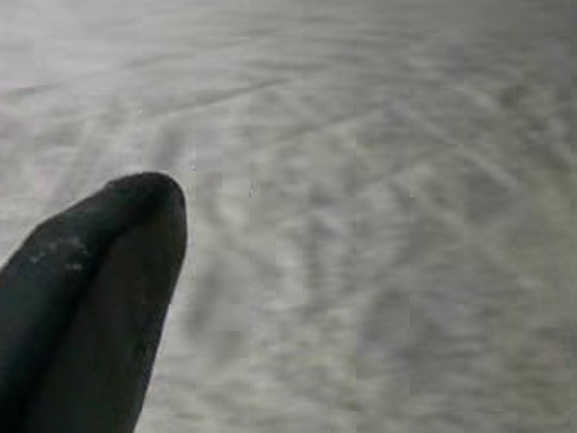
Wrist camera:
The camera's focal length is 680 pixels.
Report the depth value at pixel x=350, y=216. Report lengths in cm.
61.0
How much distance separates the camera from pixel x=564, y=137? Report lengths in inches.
28.4
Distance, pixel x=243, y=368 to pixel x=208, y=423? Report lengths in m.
0.047
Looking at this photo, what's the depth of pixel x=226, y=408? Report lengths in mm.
470
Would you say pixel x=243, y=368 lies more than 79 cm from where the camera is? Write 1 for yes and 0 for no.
0
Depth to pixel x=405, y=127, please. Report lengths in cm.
71.3
